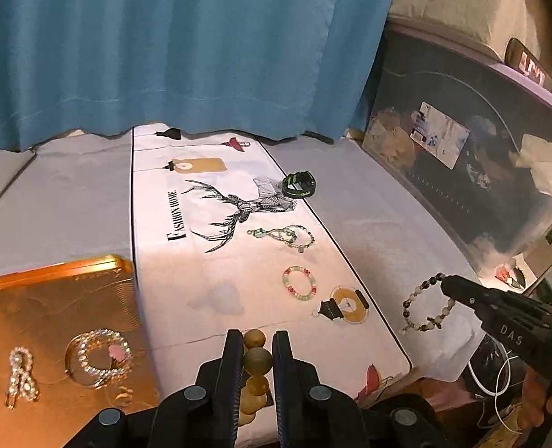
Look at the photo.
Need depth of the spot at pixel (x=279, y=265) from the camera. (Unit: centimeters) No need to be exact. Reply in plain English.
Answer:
Along the camera's viewing axis, the spot at pixel (x=279, y=265) is 40 cm out.
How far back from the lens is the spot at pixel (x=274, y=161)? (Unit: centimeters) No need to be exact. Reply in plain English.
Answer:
From the viewpoint of this photo, the spot at pixel (x=274, y=161) is 65 cm away.
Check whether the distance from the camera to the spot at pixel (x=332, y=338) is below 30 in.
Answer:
Yes
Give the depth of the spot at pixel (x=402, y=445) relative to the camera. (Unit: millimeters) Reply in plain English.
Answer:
Measured from the camera, the spot at pixel (x=402, y=445) is 50 mm away.
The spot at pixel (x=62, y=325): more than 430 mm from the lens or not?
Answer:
No
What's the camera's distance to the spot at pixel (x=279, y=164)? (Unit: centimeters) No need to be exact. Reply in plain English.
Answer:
In this image, the depth of the spot at pixel (x=279, y=164) is roughly 64 cm.
